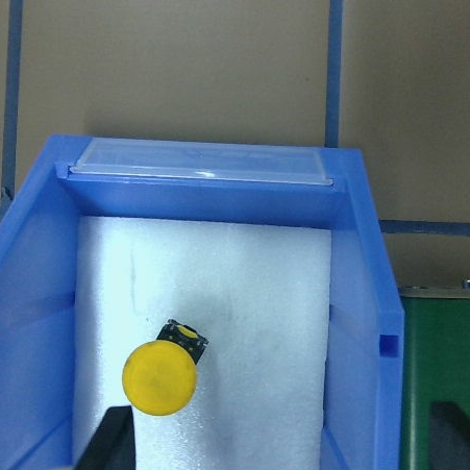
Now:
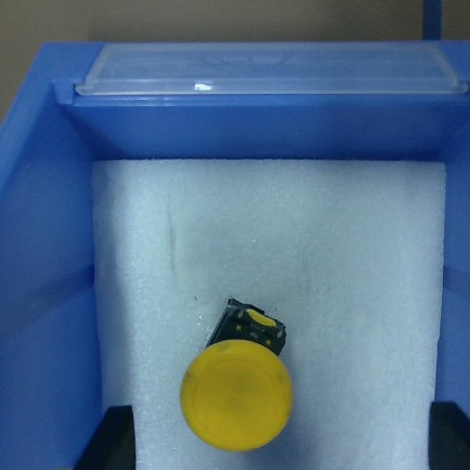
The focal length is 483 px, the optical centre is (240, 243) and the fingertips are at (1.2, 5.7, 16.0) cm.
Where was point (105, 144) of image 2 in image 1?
[89, 205]
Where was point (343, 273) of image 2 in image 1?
[256, 306]
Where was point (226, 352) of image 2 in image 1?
[153, 347]
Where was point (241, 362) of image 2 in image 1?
[162, 354]
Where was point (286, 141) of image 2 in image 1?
[215, 209]
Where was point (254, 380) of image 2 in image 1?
[170, 367]
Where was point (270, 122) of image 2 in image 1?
[203, 197]
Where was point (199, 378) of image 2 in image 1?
[135, 364]
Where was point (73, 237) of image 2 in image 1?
[62, 269]
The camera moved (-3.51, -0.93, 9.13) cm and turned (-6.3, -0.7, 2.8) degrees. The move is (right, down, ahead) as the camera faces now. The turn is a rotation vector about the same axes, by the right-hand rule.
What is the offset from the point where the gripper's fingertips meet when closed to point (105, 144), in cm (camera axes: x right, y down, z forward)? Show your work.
Match in image 1: (89, 205)
Lens distortion: small
Corrected for the turn = (89, 205) rotated by (6.3, 0.7, -2.8) degrees = (90, 159)
Disparity in x = 90 - 105 = -15 px
Pixels from centre = 90 - 240 = -150 px
Depth = (focal length * move right - pixels from centre * move ahead) / disparity = (483 * (-3.51) - (-150) * 9.13) / (-15) = (-1695.33 - (-1369.5)) / (-15) = -325.83 / (-15) = 21.7 cm
Right of the camera = (x - centre x) * depth / focal length = (105 - 240) * 21.7 / 483 = -6.1 cm
Down from the camera = (y - centre y) * depth / focal length = (144 - 243) * 21.7 / 483 = -4.4 cm
From the fingertips = (right, down, depth) - fingertips = (-6.1, -4.4, 21.7) - (1.2, 5.7, 16.0) = (-7.3, -10.1, 5.7) cm
Is that point where the fingertips would close? no
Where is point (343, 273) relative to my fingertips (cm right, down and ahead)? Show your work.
Match in image 1: (256, 306)
Lens distortion: small
Corrected for the turn = (256, 306) rotated by (6.3, 0.7, -2.8) degrees = (264, 252)
Disparity in x = 264 - 343 = -79 px
Pixels from centre = 264 - 240 = 24 px
Depth = (focal length * move right - pixels from centre * move ahead) / disparity = (483 * (-3.51) - 24 * 9.13) / (-79) = (-1695.33 - 219.12) / (-79) = -1914.45 / (-79) = 24.2 cm
Right of the camera = (x - centre x) * depth / focal length = (343 - 240) * 24.2 / 483 = 5.2 cm
Down from the camera = (y - centre y) * depth / focal length = (273 - 243) * 24.2 / 483 = 1.5 cm
From the fingertips = (right, down, depth) - fingertips = (5.2, 1.5, 24.2) - (1.2, 5.7, 16.0) = (4.0, -4.2, 8.2) cm
Is that point where the fingertips would close? no
